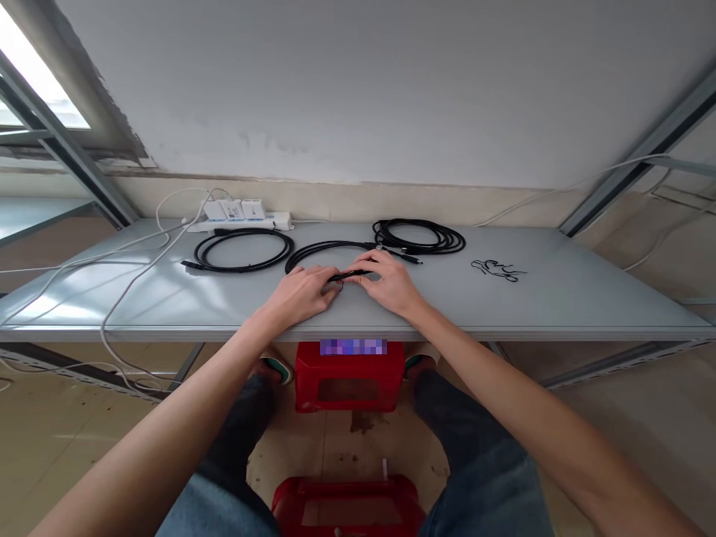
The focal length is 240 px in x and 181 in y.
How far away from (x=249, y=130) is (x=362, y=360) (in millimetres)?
718

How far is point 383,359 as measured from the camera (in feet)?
2.011

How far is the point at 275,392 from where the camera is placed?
32.49 inches

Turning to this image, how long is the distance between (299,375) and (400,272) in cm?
50.9

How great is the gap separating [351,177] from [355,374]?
0.651 m

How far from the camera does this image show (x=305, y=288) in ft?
1.032

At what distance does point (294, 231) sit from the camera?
55.5cm

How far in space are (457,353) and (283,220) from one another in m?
0.486

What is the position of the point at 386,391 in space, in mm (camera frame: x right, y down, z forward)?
(82, 483, 704)

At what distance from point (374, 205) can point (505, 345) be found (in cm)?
99.2

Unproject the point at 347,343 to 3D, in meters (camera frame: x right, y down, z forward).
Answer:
(-0.027, 0.249, 0.598)

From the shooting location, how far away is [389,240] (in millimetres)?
504

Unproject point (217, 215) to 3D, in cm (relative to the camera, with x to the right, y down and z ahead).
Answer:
(-31.7, -16.0, 52.5)

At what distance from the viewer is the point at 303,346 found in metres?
0.605

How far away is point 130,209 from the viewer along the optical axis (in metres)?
0.561

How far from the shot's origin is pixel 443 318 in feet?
1.043

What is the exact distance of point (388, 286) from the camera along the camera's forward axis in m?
0.326
